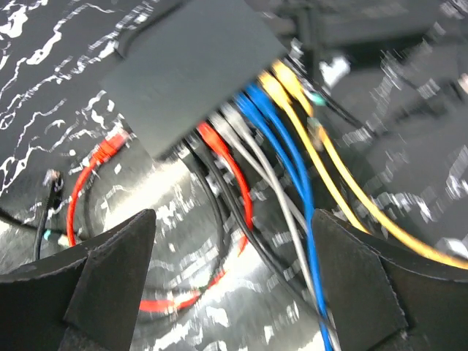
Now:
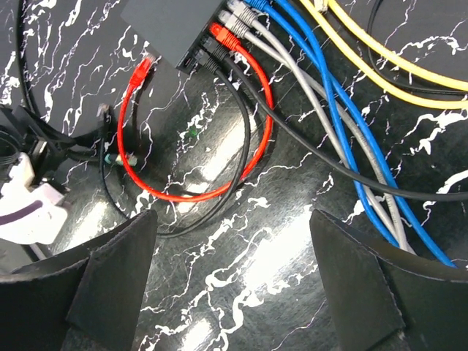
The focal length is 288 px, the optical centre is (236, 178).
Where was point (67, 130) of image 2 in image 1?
[2, 181]
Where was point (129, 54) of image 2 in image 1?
[100, 120]
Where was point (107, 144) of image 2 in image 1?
[51, 211]
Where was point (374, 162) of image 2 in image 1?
hidden
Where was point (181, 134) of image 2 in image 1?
hidden
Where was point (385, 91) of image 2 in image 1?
hidden
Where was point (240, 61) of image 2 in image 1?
[225, 167]
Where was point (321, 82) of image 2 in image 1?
[303, 212]
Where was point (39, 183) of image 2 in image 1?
out of view
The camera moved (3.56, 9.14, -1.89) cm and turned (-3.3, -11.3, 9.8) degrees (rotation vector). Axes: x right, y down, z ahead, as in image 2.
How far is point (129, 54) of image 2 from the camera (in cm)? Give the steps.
Match in image 1: (100, 120)
Lens distortion: small
Without the rotation = (100, 120) rotated by (3.3, 11.3, -9.8) degrees = (155, 125)
Shift in y = 125 - 54 = 71 px
Pixels from centre = 125 - 178 = -53 px
Depth = (focal length * move down - pixels from centre * move ahead) / shift = (288 * 9.14 - (-53) * (-1.89)) / 71 = (2632.32 - 100.17) / 71 = 2532.15 / 71 = 35.7 cm
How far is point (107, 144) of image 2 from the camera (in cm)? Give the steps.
Match in image 1: (51, 211)
Lens distortion: small
Without the rotation = (51, 211) rotated by (3.3, 11.3, -9.8) degrees = (130, 215)
Shift in y = 215 - 144 = 71 px
Pixels from centre = 215 - 178 = 37 px
Depth = (focal length * move down - pixels from centre * move ahead) / shift = (288 * 9.14 - 37 * (-1.89)) / 71 = (2632.32 - (-69.93)) / 71 = 2702.25 / 71 = 38.1 cm
